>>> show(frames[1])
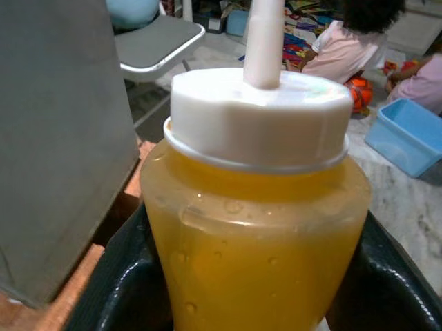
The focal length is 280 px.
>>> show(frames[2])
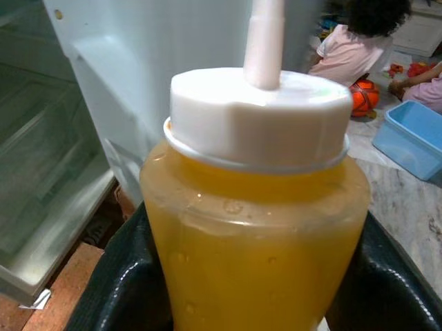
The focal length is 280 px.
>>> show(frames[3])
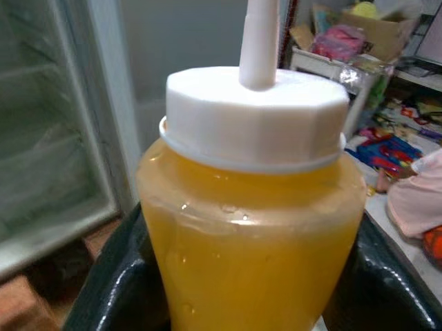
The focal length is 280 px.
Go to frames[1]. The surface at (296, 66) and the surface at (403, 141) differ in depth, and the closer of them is the surface at (403, 141).
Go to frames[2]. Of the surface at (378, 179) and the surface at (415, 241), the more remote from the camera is the surface at (378, 179).
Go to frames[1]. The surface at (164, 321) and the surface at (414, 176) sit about 136.6 centimetres from each other.
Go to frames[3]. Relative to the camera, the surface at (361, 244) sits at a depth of 6.2 centimetres.
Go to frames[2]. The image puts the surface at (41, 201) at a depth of 65.2 centimetres.
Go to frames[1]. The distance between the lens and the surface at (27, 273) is 50.0 centimetres.
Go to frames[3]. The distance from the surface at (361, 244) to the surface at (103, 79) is 55.2 centimetres.
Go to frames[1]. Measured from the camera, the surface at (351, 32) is 121.9 centimetres away.
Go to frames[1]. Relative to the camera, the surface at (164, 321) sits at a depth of 6.2 centimetres.
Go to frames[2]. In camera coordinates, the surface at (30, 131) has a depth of 56.5 centimetres.
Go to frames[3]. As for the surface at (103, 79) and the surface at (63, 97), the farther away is the surface at (63, 97).
